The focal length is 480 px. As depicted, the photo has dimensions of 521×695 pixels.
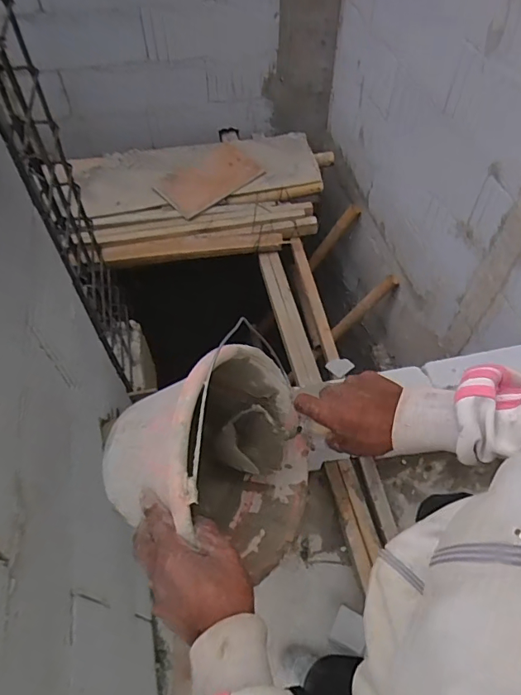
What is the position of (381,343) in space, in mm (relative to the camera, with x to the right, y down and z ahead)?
(529, -16, 2076)

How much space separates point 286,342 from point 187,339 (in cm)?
47.3

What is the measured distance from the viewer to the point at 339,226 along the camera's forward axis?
6.943 feet

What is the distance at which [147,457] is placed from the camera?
0.49 metres

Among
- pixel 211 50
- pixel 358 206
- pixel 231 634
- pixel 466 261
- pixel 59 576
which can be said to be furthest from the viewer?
pixel 358 206

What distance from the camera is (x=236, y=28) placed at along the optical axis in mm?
1682

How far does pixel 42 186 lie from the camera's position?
1.09 m

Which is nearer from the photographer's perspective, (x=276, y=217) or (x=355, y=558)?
(x=355, y=558)

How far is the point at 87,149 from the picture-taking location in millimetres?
2012

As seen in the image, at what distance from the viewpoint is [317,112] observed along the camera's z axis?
2.01 meters

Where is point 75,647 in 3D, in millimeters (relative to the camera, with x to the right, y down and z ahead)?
(-256, 414, 657)

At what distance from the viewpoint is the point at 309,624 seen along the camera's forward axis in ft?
3.89

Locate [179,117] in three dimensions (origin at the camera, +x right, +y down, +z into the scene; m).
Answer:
(-0.339, -0.955, 1.977)

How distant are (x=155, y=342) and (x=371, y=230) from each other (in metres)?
1.01

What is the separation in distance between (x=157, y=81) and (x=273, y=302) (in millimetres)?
956

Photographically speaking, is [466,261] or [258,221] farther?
[258,221]

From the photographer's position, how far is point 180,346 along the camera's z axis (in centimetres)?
190.9

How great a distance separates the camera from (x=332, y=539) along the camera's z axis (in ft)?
4.28

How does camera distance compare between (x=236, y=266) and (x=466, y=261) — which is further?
(x=236, y=266)

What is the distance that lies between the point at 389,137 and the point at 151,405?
56.30 inches

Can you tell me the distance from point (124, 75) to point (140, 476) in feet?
5.70

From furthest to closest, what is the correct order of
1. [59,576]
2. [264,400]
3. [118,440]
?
[59,576]
[264,400]
[118,440]

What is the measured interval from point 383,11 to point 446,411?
1493 mm
